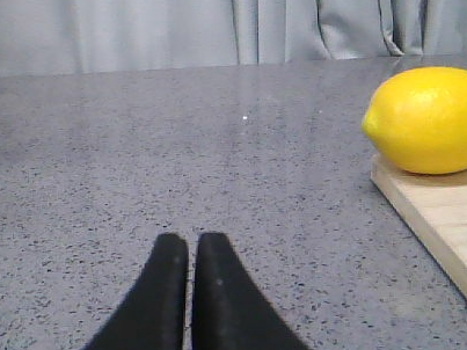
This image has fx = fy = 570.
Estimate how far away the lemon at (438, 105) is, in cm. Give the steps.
Physical span ≈ 6.4 cm
Edge pixels: (438, 66), (438, 173)
Apparent span = 173 - 66 = 107 px
Depth = focal length · physical span / apparent span = 570 · 6.4 / 107 = 34.1 cm
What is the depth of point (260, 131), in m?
0.487
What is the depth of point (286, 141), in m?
0.461
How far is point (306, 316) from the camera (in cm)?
25.9
